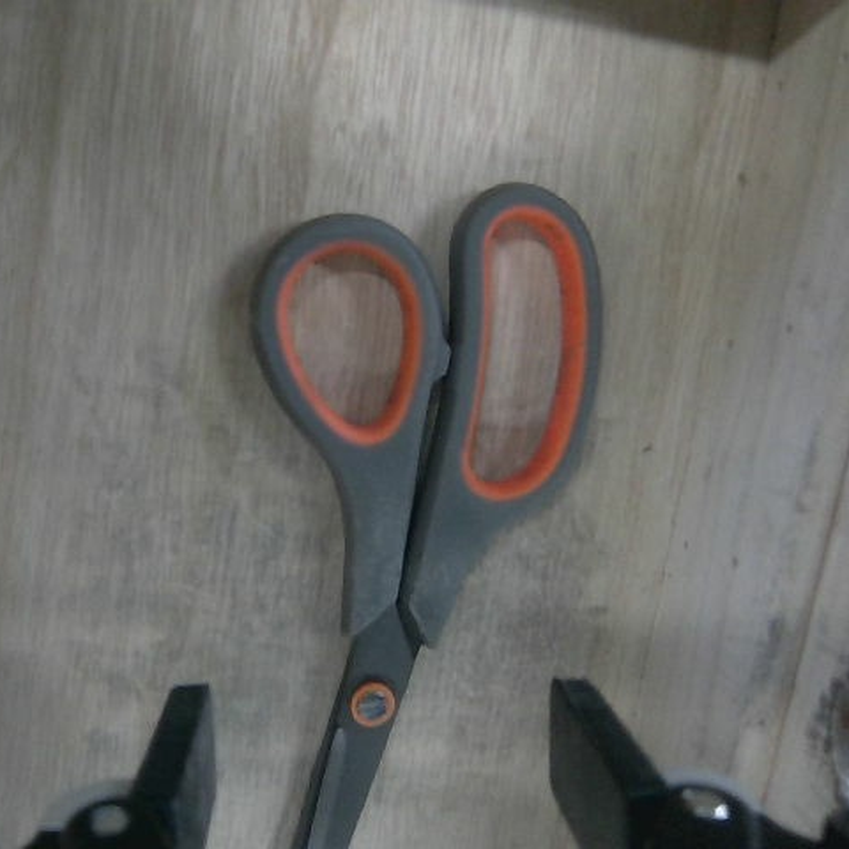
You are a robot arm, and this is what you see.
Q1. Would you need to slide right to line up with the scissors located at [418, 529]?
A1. yes

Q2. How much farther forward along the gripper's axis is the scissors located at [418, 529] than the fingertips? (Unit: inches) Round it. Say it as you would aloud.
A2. one inch

